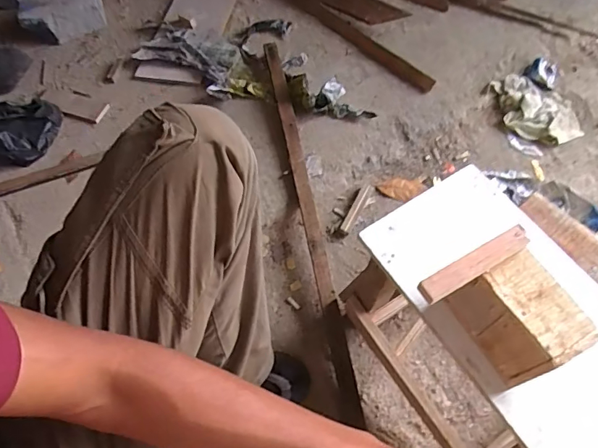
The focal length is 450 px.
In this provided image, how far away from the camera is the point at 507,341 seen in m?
0.507

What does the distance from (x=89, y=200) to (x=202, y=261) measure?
106 mm

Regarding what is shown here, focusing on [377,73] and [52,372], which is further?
[377,73]

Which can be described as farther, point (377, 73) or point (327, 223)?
point (377, 73)

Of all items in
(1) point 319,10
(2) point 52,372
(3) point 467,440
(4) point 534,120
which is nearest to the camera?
(2) point 52,372

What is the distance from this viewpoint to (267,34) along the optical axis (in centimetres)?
123.6

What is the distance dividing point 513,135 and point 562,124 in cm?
12.0

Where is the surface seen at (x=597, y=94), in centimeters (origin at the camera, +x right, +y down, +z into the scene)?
(75.7, -32.9, 114.7)

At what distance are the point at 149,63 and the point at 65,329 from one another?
977 millimetres

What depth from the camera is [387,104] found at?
109.9cm

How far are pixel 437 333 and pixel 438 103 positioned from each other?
0.699 m

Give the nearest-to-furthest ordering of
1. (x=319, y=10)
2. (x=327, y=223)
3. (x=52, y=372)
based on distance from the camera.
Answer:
(x=52, y=372), (x=327, y=223), (x=319, y=10)

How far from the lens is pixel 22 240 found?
910mm

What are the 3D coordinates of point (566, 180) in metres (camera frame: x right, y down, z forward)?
(0.606, -0.098, 1.020)

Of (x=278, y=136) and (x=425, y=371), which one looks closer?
(x=425, y=371)

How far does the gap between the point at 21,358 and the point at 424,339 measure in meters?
0.692

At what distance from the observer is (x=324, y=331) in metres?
0.846

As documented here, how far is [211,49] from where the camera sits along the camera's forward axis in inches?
45.68

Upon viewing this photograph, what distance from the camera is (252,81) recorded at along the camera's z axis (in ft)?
3.657

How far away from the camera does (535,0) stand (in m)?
1.309

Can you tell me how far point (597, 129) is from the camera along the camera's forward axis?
1.081m

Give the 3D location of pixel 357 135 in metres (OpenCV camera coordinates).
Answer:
(0.133, -0.203, 1.032)

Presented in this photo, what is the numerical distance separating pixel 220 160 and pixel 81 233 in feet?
0.429
